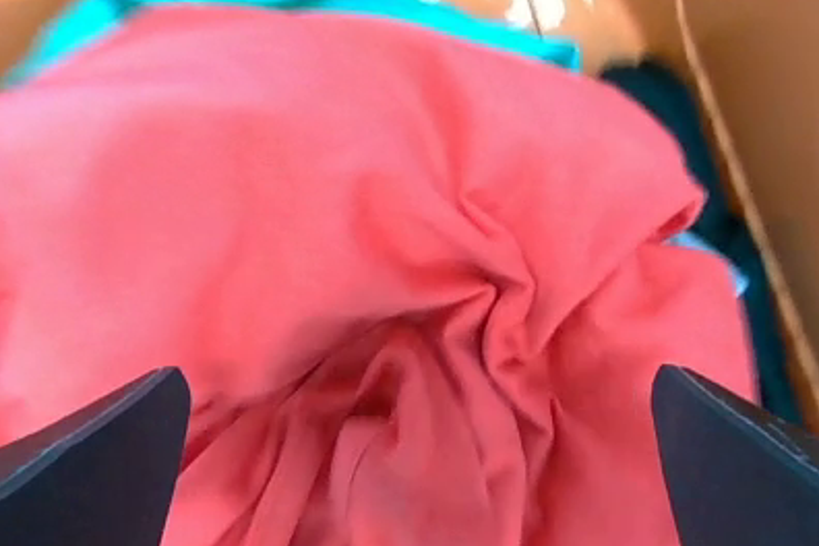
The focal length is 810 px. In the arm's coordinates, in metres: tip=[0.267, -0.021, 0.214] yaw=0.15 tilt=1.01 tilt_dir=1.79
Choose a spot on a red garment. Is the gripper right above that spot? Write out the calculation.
Red garment: at (383, 230)
Spot straight below the gripper: (443, 390)
Offset right in the image: about -0.012 m
Offset up in the image: about 0.036 m
Image right, in the arm's axes = (cos(yaw), sin(yaw)) = (cos(0.15), sin(0.15)) = (0.989, 0.149)
Image up, in the arm's axes = (-sin(yaw), cos(yaw)) = (-0.149, 0.989)
Move = offset right * image right + offset up * image up = -0.012 * (0.989, 0.149) + 0.036 * (-0.149, 0.989) = (-0.017, 0.034) m
Target = tip + move = (0.267, -0.021) + (-0.017, 0.034) = (0.250, 0.013) m
Length of the move = sqrt((-0.017)^2 + 0.034^2) = 0.038 m
Lined up (within 0.02 m)? 0.038 >= 0.02, so no
